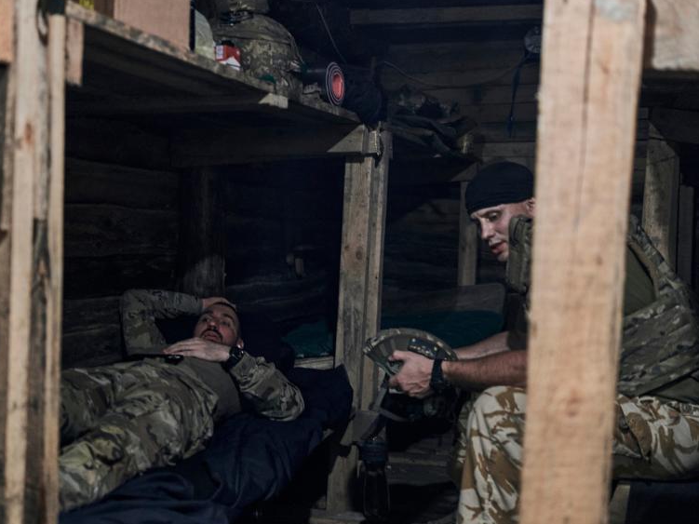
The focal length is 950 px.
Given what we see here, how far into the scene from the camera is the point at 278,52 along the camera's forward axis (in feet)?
15.3

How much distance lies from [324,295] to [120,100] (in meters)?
4.18

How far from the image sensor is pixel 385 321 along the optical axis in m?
7.33

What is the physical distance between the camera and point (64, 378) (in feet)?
13.4

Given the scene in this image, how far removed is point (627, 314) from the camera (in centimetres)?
405

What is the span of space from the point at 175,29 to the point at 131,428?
1566mm

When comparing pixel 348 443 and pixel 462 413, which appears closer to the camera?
pixel 462 413

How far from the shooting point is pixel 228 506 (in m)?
3.64

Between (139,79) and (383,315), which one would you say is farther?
(383,315)

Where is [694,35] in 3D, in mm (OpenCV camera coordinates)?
(726, -477, 2039)

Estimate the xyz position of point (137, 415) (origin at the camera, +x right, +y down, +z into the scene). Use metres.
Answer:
(-0.88, 0.64, 3.91)

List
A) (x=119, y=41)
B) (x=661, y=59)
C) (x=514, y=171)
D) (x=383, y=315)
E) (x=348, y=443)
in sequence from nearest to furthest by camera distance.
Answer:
1. (x=661, y=59)
2. (x=119, y=41)
3. (x=514, y=171)
4. (x=348, y=443)
5. (x=383, y=315)

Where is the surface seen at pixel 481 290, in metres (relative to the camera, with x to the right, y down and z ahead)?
(1.06, 0.23, 7.68)

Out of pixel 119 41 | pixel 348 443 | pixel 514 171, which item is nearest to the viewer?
pixel 119 41

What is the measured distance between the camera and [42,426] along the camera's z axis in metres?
2.52

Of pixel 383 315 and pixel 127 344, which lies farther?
pixel 383 315

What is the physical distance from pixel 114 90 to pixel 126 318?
1.46m

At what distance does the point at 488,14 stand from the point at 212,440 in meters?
4.91

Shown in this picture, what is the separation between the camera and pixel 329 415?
5041 mm

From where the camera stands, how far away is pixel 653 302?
410 cm

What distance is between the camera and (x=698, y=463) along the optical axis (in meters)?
3.96

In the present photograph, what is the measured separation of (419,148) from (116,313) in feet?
9.73

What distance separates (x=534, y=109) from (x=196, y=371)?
4577mm
